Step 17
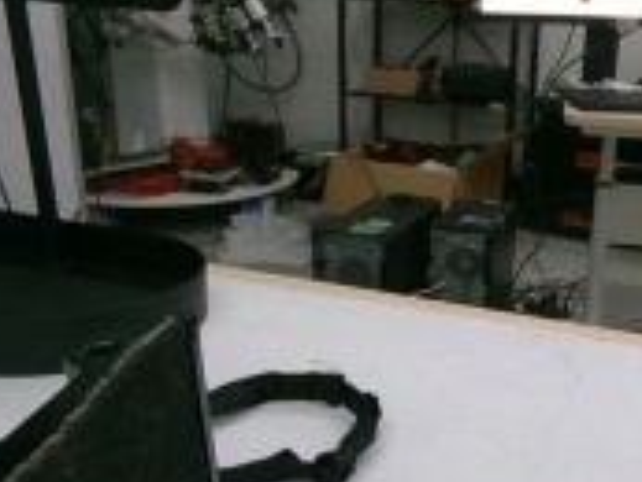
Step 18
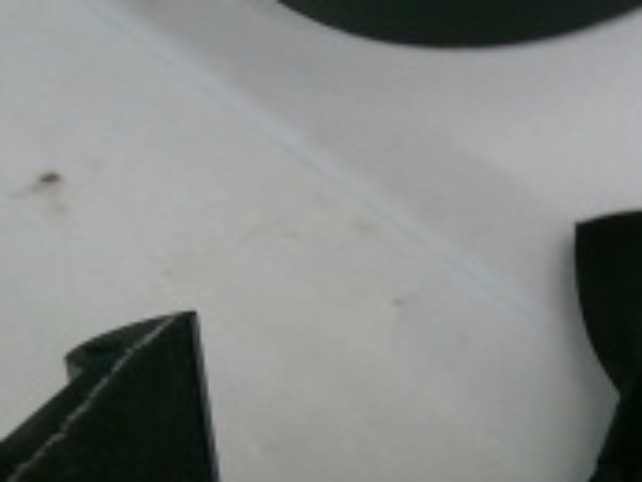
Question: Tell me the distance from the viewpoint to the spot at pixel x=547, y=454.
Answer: Approx. 0.4 feet

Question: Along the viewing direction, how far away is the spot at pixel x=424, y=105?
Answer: Approx. 0.6 feet

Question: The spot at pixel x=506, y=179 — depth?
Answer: Approx. 0.5 feet

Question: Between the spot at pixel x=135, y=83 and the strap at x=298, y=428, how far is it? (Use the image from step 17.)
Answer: Approx. 10.2 feet

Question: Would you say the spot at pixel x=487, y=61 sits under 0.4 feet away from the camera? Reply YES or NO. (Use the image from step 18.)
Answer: NO

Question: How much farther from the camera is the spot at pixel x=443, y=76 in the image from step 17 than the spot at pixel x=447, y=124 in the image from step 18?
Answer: 10.3 feet

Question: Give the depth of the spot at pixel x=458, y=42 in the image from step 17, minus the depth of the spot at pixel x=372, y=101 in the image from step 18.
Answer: 10.8 feet

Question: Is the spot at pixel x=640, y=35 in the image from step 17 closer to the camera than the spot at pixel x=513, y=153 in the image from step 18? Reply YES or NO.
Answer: NO

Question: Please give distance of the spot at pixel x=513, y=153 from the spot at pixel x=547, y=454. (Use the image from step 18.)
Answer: Approx. 0.2 feet

